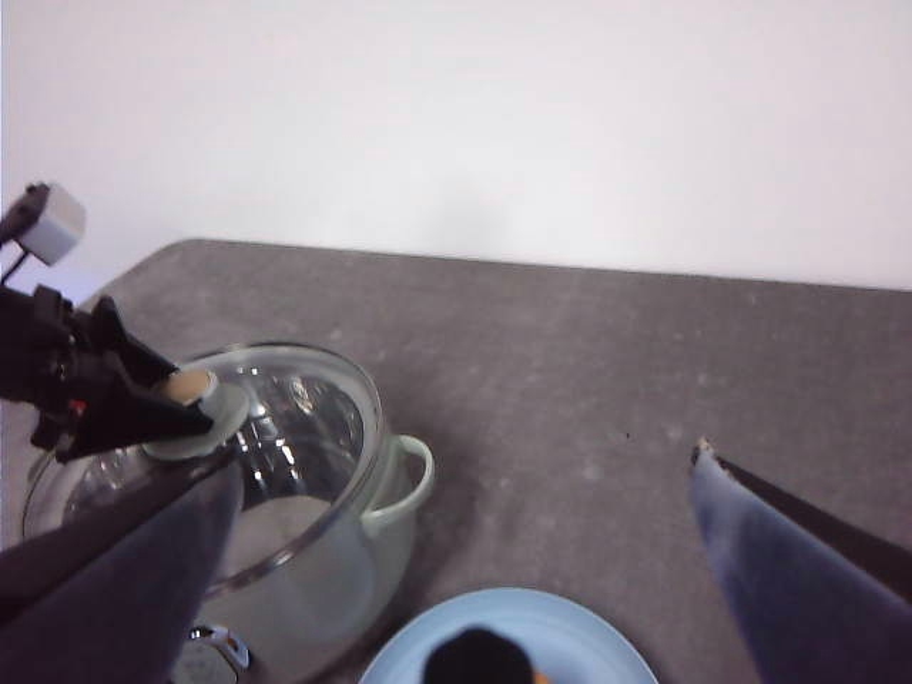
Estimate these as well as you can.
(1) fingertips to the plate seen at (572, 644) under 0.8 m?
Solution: yes
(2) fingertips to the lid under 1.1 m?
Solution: yes
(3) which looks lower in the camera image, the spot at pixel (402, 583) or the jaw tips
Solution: the spot at pixel (402, 583)
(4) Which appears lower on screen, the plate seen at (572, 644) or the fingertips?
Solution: the plate seen at (572, 644)
